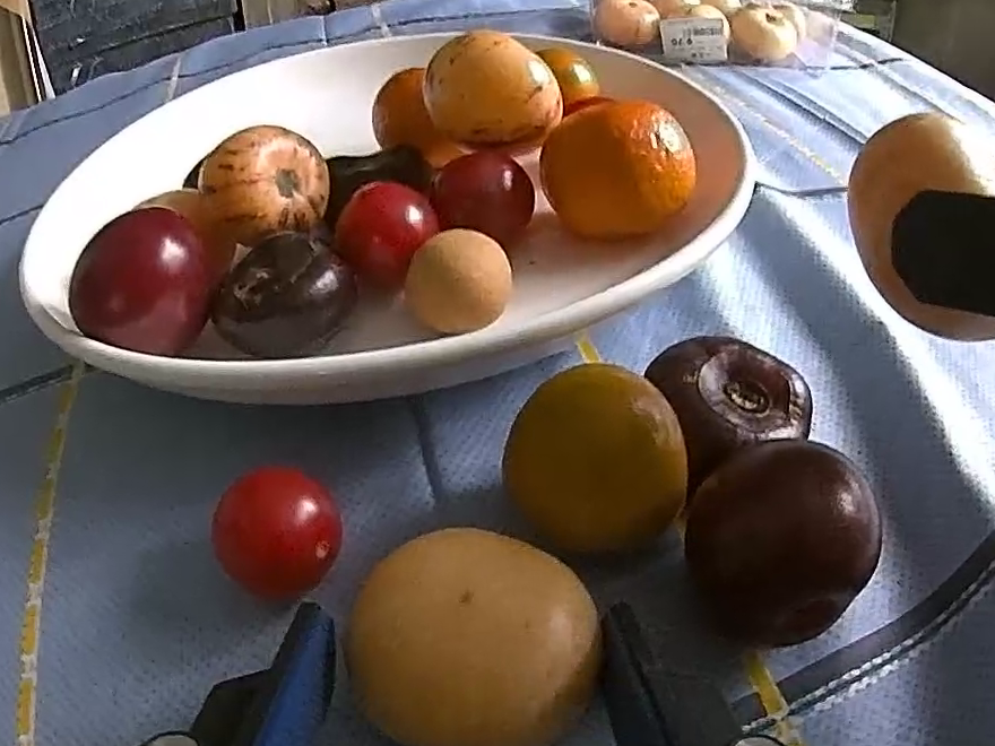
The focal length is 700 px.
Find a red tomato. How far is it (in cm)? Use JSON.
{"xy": [279, 534], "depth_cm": 13.2}
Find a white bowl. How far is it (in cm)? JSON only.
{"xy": [380, 371], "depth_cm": 14.1}
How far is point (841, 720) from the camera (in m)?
0.117
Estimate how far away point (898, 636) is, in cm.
12.6
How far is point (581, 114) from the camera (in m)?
0.186
